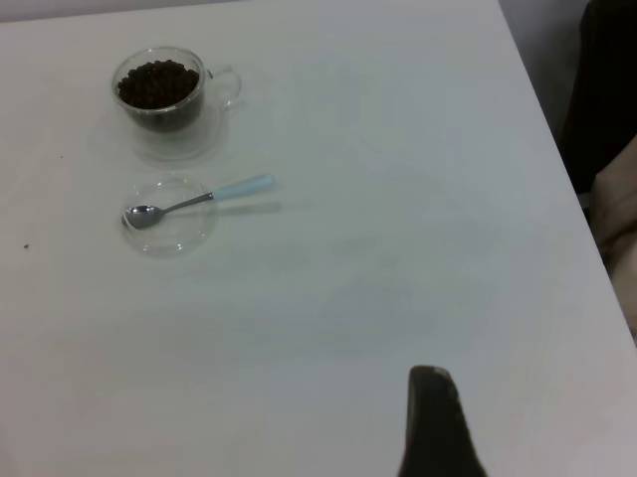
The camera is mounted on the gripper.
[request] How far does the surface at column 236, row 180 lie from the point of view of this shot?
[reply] 59.5 centimeters.
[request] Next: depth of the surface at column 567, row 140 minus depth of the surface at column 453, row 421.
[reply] 88.9 centimeters behind.
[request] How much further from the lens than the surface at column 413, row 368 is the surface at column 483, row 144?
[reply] by 11.9 centimeters
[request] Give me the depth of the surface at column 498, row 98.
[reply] 63.9 centimeters or so.
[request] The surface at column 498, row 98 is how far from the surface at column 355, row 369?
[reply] Roughly 33.5 centimeters in a straight line.
